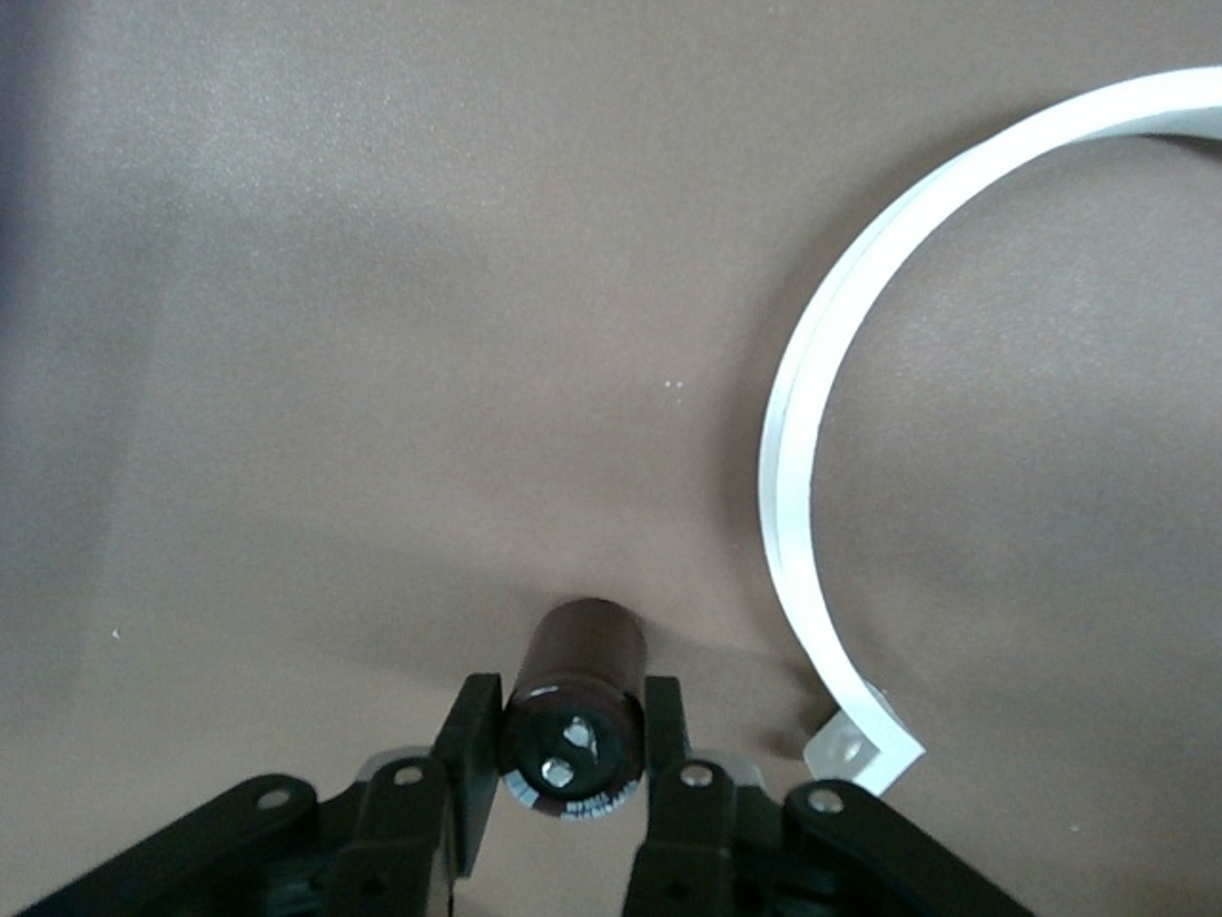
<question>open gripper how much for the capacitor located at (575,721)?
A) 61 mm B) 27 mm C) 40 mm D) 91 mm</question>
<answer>B</answer>
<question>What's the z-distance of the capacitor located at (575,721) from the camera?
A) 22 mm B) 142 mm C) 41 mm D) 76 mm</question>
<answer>B</answer>
